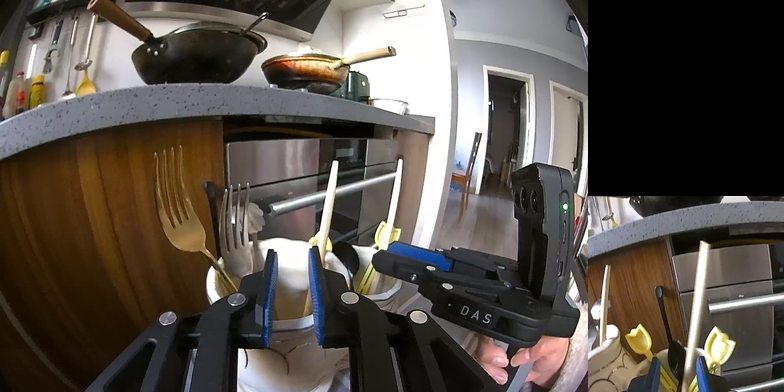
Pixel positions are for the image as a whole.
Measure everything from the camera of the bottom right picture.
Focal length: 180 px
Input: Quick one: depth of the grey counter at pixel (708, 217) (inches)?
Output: 11.8
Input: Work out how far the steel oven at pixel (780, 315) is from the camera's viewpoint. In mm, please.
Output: 366
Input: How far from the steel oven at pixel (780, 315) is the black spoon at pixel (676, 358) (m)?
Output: 0.309
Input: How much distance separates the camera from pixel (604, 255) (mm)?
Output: 346
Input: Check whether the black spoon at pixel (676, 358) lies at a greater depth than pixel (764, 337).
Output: No
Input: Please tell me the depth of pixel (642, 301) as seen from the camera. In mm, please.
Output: 369
